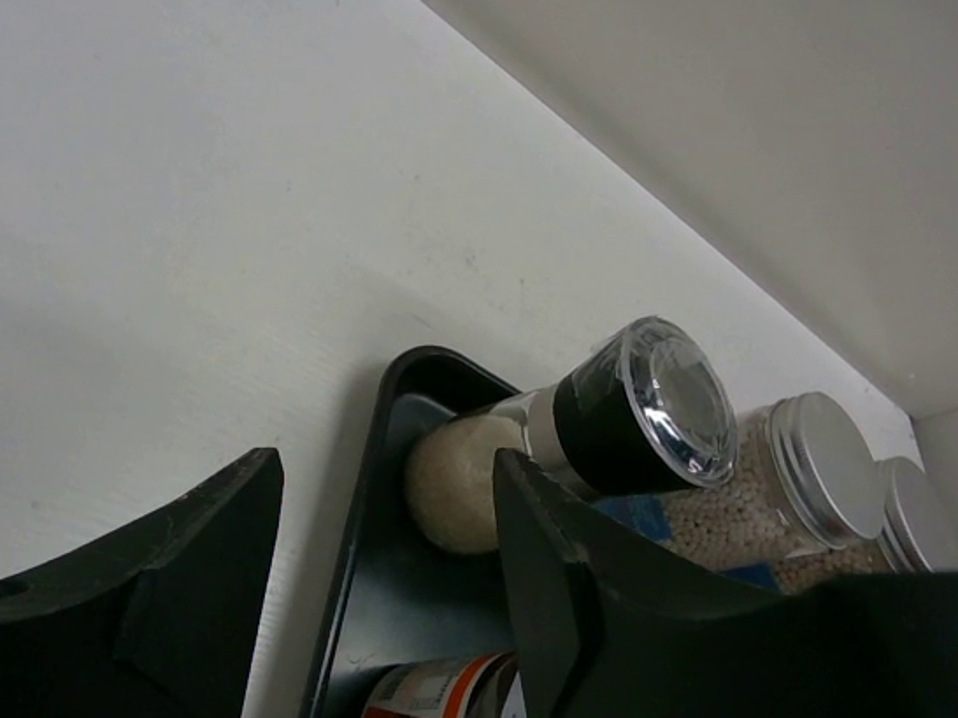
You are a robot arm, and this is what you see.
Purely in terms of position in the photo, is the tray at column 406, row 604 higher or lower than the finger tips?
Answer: The tray at column 406, row 604 is lower in the photo.
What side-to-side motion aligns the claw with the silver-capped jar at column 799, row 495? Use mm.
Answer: Roughly 143 mm to the right for the silver-capped jar at column 799, row 495.
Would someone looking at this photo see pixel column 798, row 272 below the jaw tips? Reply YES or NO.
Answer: NO.
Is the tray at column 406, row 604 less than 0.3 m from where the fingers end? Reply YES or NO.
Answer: YES
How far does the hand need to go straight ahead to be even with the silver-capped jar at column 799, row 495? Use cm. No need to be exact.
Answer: Still 4 cm.
